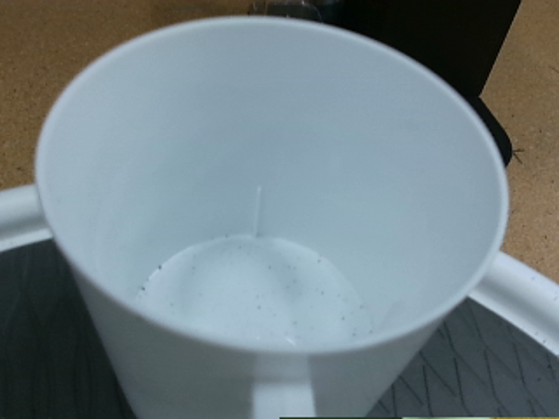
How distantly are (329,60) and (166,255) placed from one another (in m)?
0.069

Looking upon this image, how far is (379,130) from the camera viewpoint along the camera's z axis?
0.115 m

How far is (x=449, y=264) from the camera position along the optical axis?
0.100m

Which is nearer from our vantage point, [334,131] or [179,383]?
[179,383]

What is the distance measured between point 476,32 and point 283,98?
0.388 meters

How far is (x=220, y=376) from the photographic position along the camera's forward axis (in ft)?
0.224

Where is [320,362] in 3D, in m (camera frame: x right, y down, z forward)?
(0.004, 0.018, 0.064)

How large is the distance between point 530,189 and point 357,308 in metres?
0.389

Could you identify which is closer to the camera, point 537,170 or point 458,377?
point 458,377

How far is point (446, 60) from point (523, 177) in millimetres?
127

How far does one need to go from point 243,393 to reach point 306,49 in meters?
0.070

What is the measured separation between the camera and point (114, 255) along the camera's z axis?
12.2cm

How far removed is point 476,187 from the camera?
92mm

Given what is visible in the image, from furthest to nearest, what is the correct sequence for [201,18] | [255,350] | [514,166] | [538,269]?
1. [201,18]
2. [514,166]
3. [538,269]
4. [255,350]

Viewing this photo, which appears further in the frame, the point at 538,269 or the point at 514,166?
the point at 514,166

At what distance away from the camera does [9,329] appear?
14.3cm

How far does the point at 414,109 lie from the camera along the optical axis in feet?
0.345

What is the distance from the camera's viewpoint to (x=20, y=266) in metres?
0.155

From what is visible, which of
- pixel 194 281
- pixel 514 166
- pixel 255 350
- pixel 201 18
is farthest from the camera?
pixel 201 18

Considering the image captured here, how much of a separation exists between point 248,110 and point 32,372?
0.086 meters

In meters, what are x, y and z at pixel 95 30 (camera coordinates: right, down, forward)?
(-0.204, -0.189, 0.569)

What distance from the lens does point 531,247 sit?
0.430m

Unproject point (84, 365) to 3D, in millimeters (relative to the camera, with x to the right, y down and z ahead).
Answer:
(-52, 40, 139)
